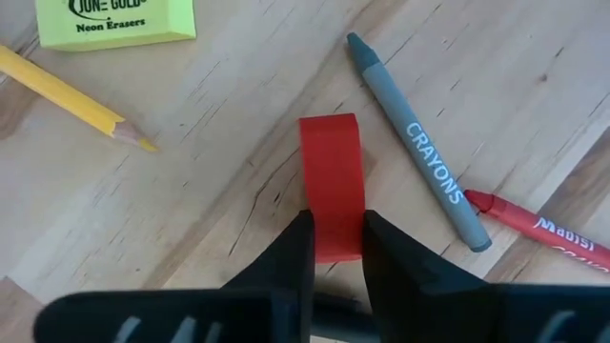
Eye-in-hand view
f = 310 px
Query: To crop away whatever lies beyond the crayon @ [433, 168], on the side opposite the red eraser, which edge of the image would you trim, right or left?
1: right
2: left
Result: 1: right
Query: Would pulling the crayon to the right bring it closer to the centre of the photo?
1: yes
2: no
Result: 2: no
